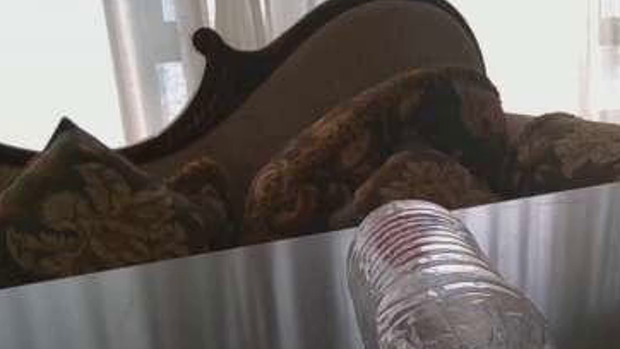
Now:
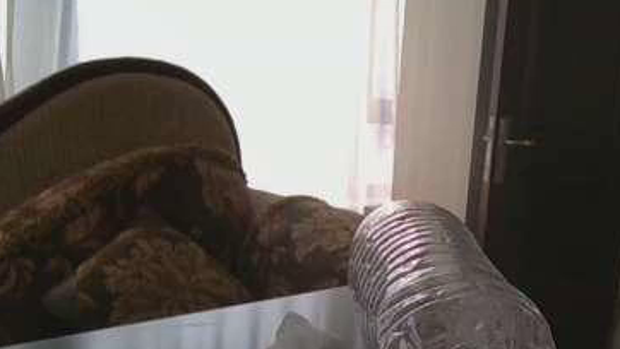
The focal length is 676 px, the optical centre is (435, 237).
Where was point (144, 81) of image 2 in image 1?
[395, 7]
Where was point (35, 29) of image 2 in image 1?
out of view
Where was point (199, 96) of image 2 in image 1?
[445, 17]
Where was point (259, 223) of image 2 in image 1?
[517, 142]
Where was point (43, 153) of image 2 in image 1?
[312, 84]
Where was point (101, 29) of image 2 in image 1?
out of view
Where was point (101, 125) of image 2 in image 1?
[361, 53]
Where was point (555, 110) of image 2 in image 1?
out of view
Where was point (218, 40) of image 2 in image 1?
out of view
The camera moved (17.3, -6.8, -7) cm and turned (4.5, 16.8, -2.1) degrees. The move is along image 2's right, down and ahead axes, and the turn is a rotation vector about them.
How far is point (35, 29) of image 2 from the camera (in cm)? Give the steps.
In image 1: out of view, so can't triangulate
Estimated depth ~ 213.3 cm
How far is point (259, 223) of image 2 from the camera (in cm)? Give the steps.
In image 1: (517, 142)
Lens distortion: small
Without the rotation = (517, 142) rotated by (-4.5, -16.8, 2.1) degrees = (320, 195)
Disparity in x = 320 - 259 = 61 px
Pixels from centre = 320 - 435 = -115 px
Depth = (focal length * move right - pixels from centre * move ahead) / disparity = (676 * 17.3 - (-115) * (-7)) / 61 = (11694.8 - 805) / 61 = 10889.8 / 61 = 178.5 cm
